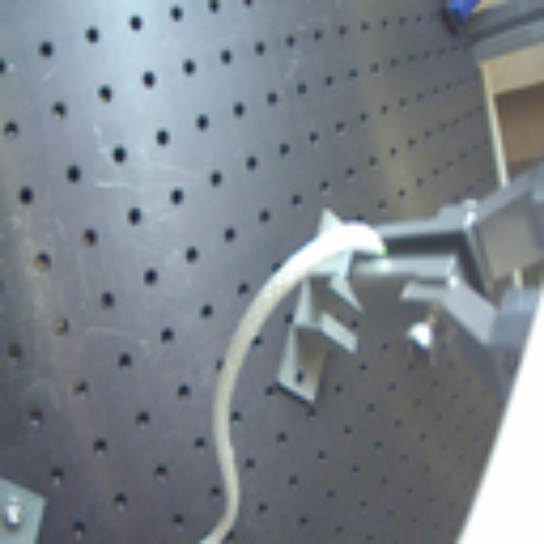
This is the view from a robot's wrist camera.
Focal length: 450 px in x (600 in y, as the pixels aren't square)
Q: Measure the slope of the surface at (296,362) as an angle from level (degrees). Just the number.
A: 2
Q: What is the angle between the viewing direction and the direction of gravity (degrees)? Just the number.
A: 34
